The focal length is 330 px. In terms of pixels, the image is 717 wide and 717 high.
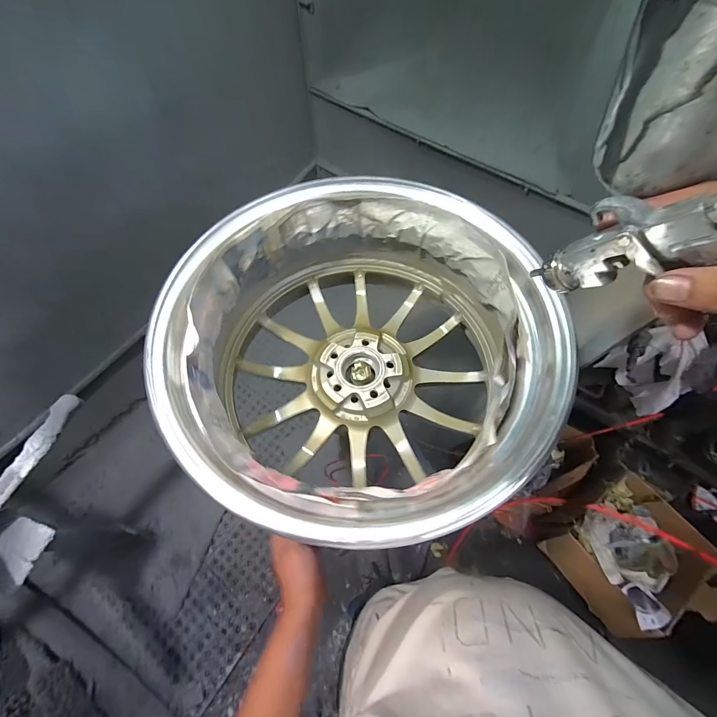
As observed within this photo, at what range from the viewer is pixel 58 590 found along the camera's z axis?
125.1cm

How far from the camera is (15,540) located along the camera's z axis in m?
0.734

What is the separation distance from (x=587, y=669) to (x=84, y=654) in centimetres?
164.0

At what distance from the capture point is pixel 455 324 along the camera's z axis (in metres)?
0.589

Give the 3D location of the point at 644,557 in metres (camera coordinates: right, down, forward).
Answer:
(1.043, 0.725, 1.186)

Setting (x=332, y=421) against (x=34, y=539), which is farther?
(x=34, y=539)

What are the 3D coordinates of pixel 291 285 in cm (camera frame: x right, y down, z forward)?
(-12.6, -13.6, 61.0)

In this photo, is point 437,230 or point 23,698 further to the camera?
point 23,698

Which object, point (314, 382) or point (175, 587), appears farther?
point (175, 587)

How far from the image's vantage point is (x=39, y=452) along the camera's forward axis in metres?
0.705

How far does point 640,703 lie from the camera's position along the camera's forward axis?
230 millimetres

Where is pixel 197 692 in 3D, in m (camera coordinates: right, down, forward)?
(-0.550, 1.139, 1.109)

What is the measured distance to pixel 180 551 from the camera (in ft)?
4.287

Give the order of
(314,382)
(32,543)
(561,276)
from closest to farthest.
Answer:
(561,276), (314,382), (32,543)

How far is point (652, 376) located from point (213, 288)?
1095 mm

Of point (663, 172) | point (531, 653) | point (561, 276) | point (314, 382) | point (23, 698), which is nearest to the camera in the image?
point (663, 172)

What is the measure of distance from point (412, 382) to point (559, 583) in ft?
4.183

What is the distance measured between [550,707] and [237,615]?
4.417ft

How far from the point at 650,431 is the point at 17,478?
5.733ft

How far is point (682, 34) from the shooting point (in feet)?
0.419

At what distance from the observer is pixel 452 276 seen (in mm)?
578

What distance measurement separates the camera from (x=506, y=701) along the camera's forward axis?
0.782 feet

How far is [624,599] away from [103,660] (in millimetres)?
1772
